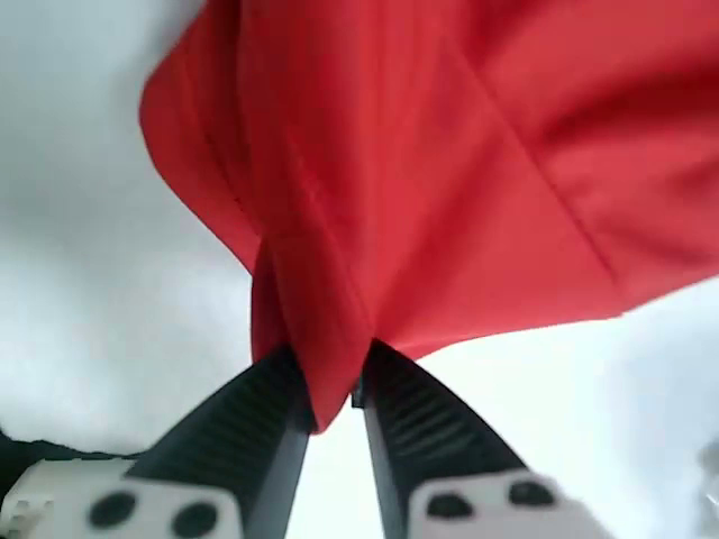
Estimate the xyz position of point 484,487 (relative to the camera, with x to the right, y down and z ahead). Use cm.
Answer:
(1.7, 3.3, 7.7)

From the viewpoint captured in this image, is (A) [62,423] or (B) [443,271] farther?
(A) [62,423]

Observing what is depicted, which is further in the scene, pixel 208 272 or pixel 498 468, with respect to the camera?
pixel 208 272

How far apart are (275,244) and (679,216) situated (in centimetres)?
11.4

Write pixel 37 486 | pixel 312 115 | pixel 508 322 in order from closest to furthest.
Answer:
pixel 312 115 → pixel 508 322 → pixel 37 486

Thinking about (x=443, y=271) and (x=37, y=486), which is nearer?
(x=443, y=271)

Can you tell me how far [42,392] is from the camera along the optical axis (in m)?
0.180

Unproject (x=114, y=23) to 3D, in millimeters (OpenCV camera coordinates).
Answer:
(-66, -64, 131)

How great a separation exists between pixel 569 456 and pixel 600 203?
0.102 m

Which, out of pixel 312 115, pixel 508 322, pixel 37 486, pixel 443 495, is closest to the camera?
pixel 443 495

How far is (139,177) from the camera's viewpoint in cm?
14.8

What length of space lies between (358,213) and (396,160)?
0.72 inches

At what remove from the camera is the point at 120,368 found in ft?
0.577

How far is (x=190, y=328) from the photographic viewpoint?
0.169m

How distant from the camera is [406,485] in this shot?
8.1 centimetres

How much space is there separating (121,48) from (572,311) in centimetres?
14.7

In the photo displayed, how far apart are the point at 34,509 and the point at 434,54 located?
0.206 meters

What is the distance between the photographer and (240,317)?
0.550 feet

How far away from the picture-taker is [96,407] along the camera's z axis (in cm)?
18.2

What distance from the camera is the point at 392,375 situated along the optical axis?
11.5cm

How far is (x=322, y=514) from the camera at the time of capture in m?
0.205

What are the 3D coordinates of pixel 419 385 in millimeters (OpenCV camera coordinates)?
(10, 25, 109)

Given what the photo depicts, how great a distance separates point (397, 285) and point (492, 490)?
0.076 metres
